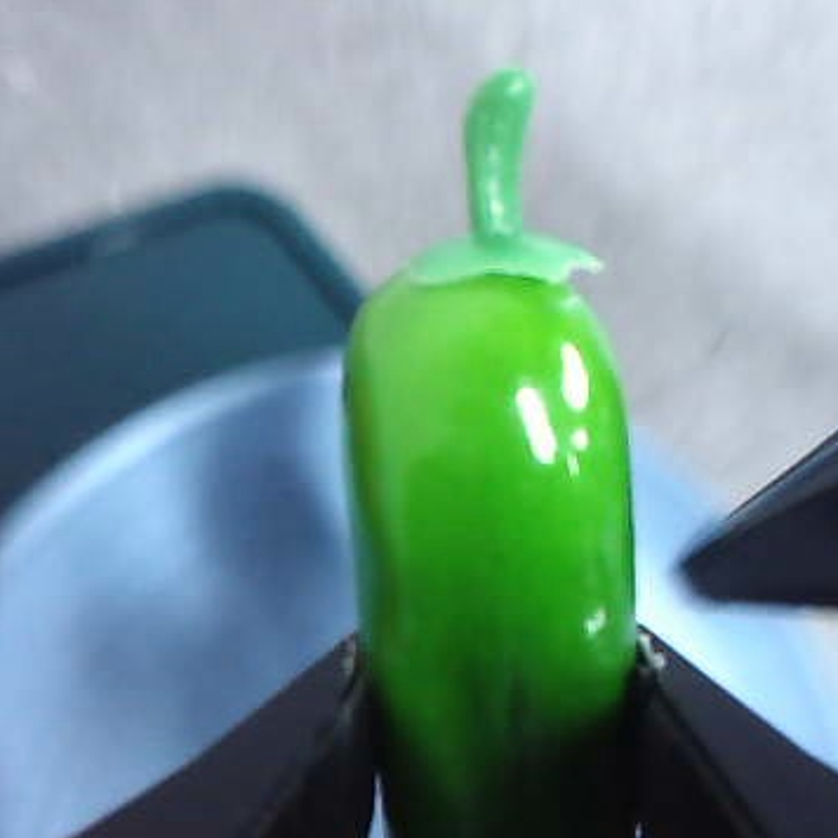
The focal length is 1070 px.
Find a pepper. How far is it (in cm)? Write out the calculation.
Position in the image: (490, 589)
Edge pixels: (356, 554), (633, 536)
Apparent size = sqrt((633 - 356)**2 + (554 - 536)**2) = 278 px
Actual size ~ 2.9 cm
Depth = focal length * actual size / apparent size = 1070 * 2.9 / 278 = 11.2 cm
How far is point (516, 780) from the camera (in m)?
0.109
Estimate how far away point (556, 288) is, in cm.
11.3
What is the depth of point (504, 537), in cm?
10.4
